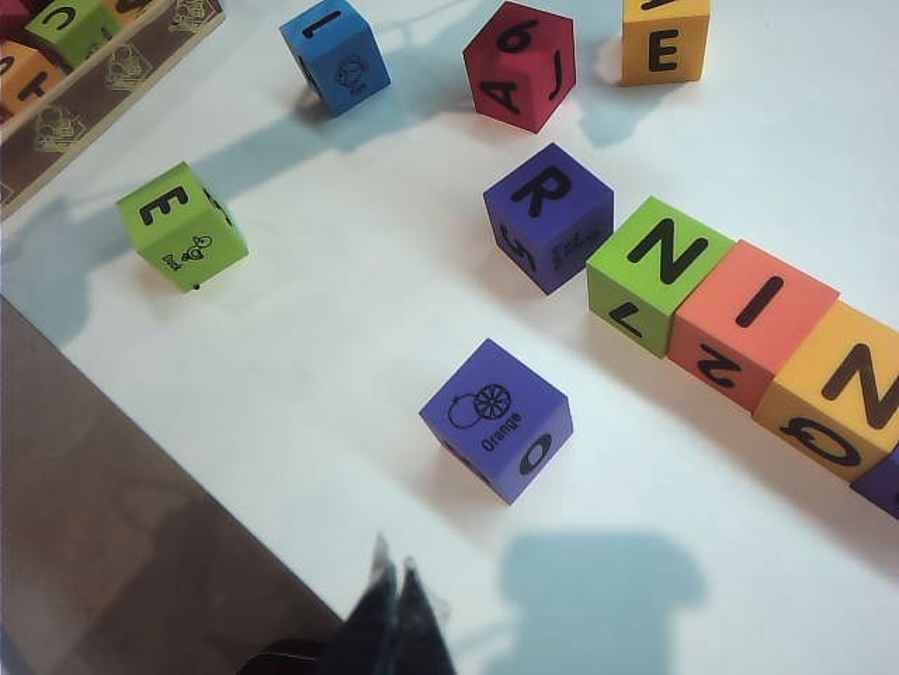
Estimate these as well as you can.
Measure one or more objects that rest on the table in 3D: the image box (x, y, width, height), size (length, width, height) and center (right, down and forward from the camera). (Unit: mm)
purple letter block: [420, 339, 153, 164]; [54, 54, 52]; [27, 46, 324] mm

